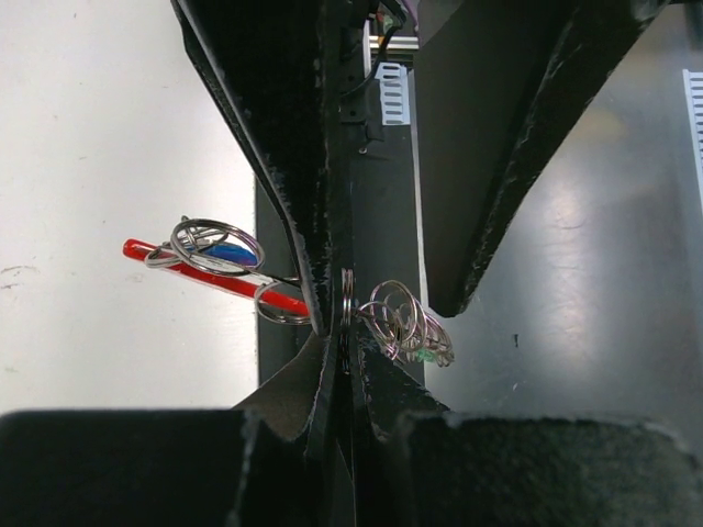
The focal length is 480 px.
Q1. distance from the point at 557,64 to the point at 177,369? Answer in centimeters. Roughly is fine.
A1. Around 45 centimeters.

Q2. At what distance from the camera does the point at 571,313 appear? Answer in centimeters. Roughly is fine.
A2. I'd say 50 centimeters.

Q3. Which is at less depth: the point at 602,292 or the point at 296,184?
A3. the point at 296,184

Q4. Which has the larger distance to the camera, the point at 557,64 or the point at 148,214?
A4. The farther one is the point at 148,214.

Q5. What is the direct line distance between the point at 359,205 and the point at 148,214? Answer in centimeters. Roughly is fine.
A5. Close to 21 centimeters.

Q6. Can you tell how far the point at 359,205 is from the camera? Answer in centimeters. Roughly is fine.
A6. Close to 49 centimeters.

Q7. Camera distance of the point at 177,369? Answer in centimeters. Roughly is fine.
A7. 45 centimeters, roughly.

